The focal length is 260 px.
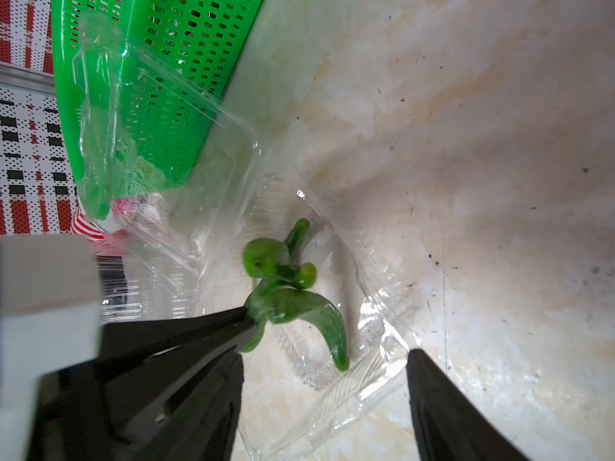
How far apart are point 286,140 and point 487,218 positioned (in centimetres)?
16.0

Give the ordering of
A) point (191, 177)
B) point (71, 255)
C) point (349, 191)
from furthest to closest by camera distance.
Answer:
point (191, 177)
point (349, 191)
point (71, 255)

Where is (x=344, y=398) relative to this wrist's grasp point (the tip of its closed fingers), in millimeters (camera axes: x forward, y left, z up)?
(109, -25, -75)

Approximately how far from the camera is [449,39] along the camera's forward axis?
13.6 centimetres

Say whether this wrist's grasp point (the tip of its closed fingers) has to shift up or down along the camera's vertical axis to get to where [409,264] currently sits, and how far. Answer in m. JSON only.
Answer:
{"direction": "up", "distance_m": 0.029}

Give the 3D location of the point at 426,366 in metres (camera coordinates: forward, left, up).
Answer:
(0.082, -0.039, -0.041)

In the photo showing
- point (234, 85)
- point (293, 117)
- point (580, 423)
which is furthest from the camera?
point (234, 85)

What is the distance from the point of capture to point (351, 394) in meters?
0.20

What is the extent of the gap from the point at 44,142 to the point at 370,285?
0.84 meters

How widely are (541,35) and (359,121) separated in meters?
0.10

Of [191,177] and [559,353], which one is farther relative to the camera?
[191,177]

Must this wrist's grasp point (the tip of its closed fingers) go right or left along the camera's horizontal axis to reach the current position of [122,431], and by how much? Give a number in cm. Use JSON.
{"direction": "left", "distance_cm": 8.4}

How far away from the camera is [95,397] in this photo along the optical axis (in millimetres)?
120

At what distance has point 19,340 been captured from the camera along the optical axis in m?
0.07

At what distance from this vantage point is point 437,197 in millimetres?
147

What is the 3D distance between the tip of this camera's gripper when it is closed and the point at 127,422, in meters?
0.09

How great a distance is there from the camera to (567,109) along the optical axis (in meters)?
0.11

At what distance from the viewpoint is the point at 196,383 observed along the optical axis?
0.17m

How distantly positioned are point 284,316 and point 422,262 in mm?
91

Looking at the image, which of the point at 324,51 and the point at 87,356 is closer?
the point at 87,356

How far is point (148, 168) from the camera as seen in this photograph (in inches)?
11.08

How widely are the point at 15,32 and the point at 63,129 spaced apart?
393 mm

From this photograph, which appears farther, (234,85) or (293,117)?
(234,85)

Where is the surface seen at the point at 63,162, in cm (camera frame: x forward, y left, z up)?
(65.9, 59.3, 15.5)

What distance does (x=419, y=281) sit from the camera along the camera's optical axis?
0.519 feet

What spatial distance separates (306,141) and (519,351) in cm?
18.5

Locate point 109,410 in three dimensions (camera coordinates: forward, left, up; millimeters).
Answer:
(118, 86, -73)
